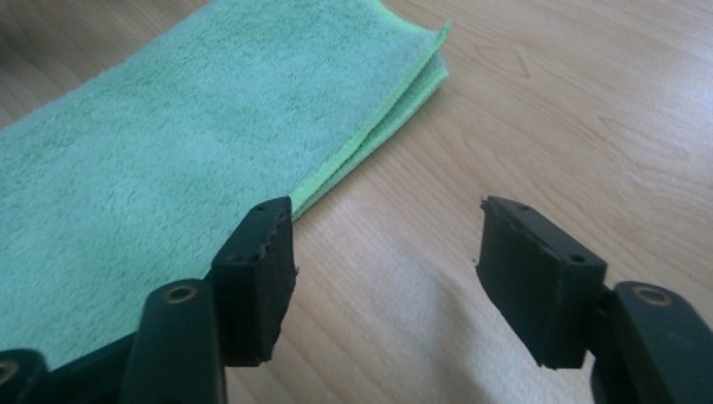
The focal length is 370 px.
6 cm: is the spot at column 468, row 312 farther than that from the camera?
Yes
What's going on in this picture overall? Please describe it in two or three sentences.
A folded, fuzzy green cloth lies on a light wood-grain surface, filling much of the left side of the view. Two black gripper fingers reach in from the bottom of the frame, with an open gap between them.
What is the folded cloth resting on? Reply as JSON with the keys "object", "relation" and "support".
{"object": "folded cloth", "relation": "on", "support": "wood-grain surface"}
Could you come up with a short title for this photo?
Gripper Poised at the Table
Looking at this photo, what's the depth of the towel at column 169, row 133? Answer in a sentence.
It's 16.3 cm away.
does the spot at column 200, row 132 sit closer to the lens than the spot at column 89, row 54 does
Yes
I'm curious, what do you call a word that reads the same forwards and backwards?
A palindrome
